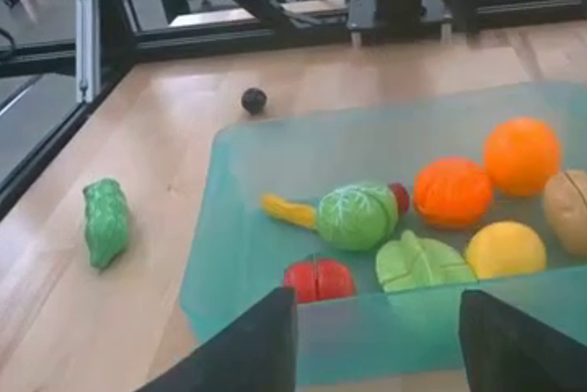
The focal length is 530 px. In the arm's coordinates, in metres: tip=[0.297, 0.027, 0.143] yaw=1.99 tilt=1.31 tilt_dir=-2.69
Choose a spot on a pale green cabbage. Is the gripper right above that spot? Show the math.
Pale green cabbage: pixel (356, 216)
Going straight down, the gripper lands: below the image
Error right in the image ≈ -0.011 m
Error up in the image ≈ 0.193 m
Image right, in the arm's axes = (cos(yaw), sin(yaw)) = (cos(1.99), sin(1.99)) = (-0.407, 0.913)
Image up, in the arm's axes = (-sin(yaw), cos(yaw)) = (-0.913, -0.407)
Move = error right × image right + error up × image up = -0.011 × (-0.407, 0.913) + 0.193 × (-0.913, -0.407) = (-0.172, -0.089) m
Goal = tip + move = (0.297, 0.027) + (-0.172, -0.089) = (0.125, -0.062) m
Distance to move = √((-0.172)² + (-0.089)²) = 0.194 m
Lined up (within 0.02 m)? 0.194 ≥ 0.02, so no
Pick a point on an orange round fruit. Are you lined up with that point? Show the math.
Orange round fruit: pixel (524, 154)
Going straight down, the gripper lands: below the image
Error right in the image ≈ 0.102 m
Error up in the image ≈ 0.232 m
Image right, in the arm's axes = (cos(yaw), sin(yaw)) = (cos(1.99), sin(1.99)) = (-0.407, 0.913)
Image up, in the arm's axes = (-sin(yaw), cos(yaw)) = (-0.913, -0.407)
Move = error right × image right + error up × image up = 0.102 × (-0.407, 0.913) + 0.232 × (-0.913, -0.407) = (-0.253, -0.001) m
Goal = tip + move = (0.297, 0.027) + (-0.253, -0.001) = (0.044, 0.026) m
Distance to move = √((-0.253)² + (-0.001)²) = 0.253 m
Lined up (within 0.02 m)? 0.253 ≥ 0.02, so no
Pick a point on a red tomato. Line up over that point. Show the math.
Red tomato: pixel (317, 276)
Going straight down, the gripper lands: below the image
Error right in the image ≈ -0.034 m
Error up in the image ≈ 0.138 m
Image right, in the arm's axes = (cos(yaw), sin(yaw)) = (cos(1.99), sin(1.99)) = (-0.407, 0.913)
Image up, in the arm's axes = (-sin(yaw), cos(yaw)) = (-0.913, -0.407)
Move = error right × image right + error up × image up = -0.034 × (-0.407, 0.913) + 0.138 × (-0.913, -0.407) = (-0.112, -0.087) m
Goal = tip + move = (0.297, 0.027) + (-0.112, -0.087) = (0.185, -0.060) m
Distance to move = √((-0.112)² + (-0.087)²) = 0.142 m
Lined up to begin with (within 0.02 m)? 0.142 ≥ 0.02, so no
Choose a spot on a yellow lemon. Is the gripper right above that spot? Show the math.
Yellow lemon: pixel (507, 247)
Going straight down, the gripper lands: below the image
Error right in the image ≈ 0.071 m
Error up in the image ≈ 0.151 m
Image right, in the arm's axes = (cos(yaw), sin(yaw)) = (cos(1.99), sin(1.99)) = (-0.407, 0.913)
Image up, in the arm's axes = (-sin(yaw), cos(yaw)) = (-0.913, -0.407)
Move = error right × image right + error up × image up = 0.071 × (-0.407, 0.913) + 0.151 × (-0.913, -0.407) = (-0.167, 0.003) m
Goal = tip + move = (0.297, 0.027) + (-0.167, 0.003) = (0.130, 0.030) m
Distance to move = √((-0.167)² + 0.003²) = 0.167 m
Lined up (within 0.02 m)? 0.167 ≥ 0.02, so no
